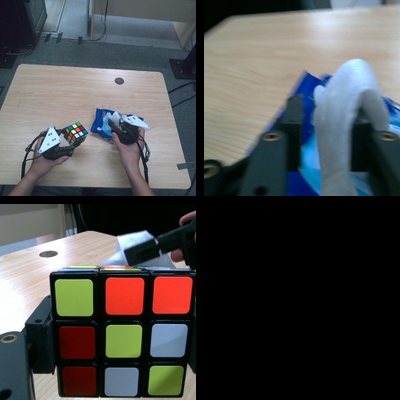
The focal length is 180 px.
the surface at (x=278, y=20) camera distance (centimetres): 47.0
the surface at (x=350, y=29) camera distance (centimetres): 34.5
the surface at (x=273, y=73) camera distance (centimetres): 30.5
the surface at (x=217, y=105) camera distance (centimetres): 28.2
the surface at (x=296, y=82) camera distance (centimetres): 27.2
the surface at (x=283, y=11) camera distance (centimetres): 137.1
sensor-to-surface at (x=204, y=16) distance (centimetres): 108.7
